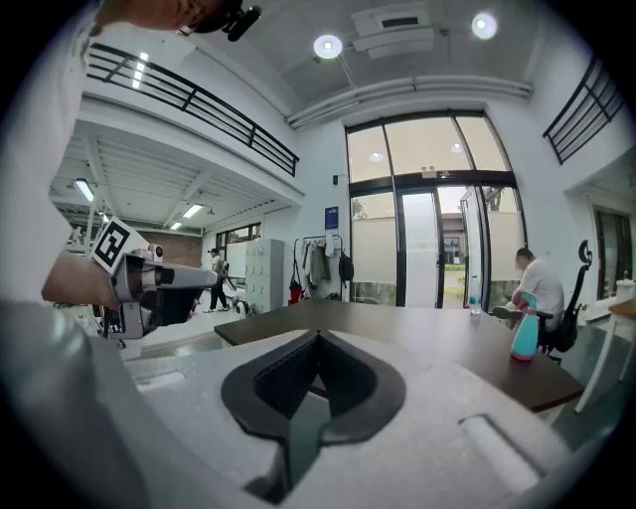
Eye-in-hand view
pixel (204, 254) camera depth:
5.32 m
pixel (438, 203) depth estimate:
2.19 m
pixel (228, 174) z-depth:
1.83 m
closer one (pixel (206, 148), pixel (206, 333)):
pixel (206, 148)
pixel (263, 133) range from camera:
2.39 m
